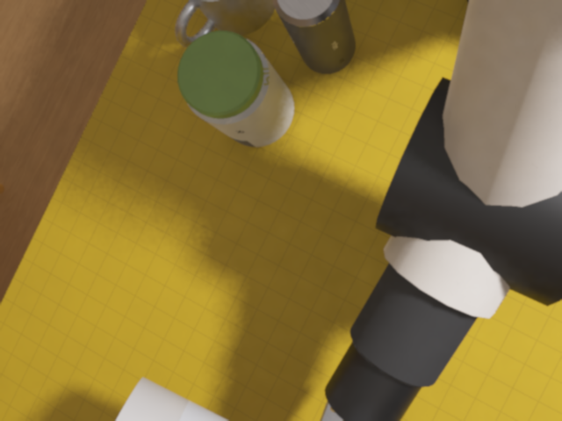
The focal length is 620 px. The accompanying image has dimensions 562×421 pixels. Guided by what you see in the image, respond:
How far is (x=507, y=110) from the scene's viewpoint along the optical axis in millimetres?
292

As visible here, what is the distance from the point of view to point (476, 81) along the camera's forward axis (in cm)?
29.7

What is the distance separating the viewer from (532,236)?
34.1cm

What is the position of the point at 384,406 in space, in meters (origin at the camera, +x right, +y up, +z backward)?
(0.068, -0.130, -0.408)

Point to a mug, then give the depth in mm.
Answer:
(225, 17), 565 mm

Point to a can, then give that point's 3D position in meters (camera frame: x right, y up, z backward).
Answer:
[319, 32], at (0.030, 0.139, -0.481)

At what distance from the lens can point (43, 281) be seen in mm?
638

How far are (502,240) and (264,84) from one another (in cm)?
22.6

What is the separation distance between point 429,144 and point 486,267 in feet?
0.27

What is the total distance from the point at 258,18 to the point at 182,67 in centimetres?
14.3

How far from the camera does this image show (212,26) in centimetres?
59.5

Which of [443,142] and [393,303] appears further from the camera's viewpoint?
[393,303]

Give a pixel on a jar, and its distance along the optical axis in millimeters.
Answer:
(235, 89), 471 millimeters

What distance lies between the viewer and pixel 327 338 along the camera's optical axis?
0.57 meters

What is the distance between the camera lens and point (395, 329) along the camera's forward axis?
0.39m

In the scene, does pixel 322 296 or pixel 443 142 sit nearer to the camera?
pixel 443 142

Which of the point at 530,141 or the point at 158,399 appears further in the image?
the point at 158,399

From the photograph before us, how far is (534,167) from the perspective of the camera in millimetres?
312

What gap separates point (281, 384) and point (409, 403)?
186 mm

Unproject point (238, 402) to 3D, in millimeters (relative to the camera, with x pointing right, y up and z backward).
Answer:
(-41, -183, -587)
